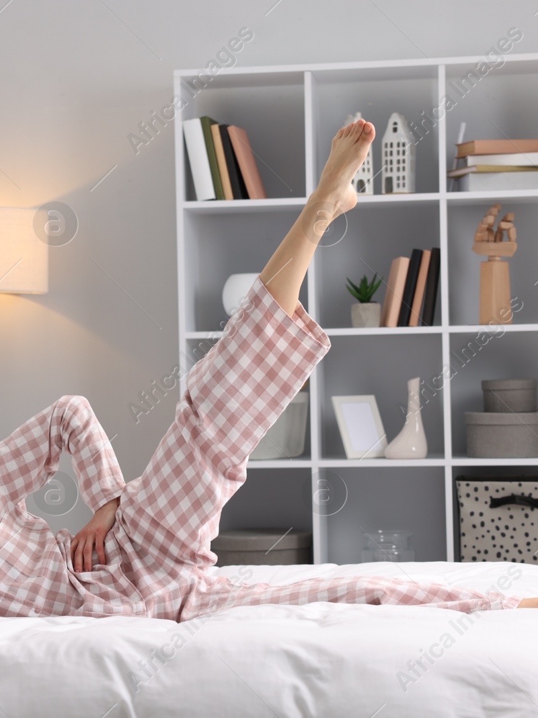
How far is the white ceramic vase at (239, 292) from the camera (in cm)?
272.9
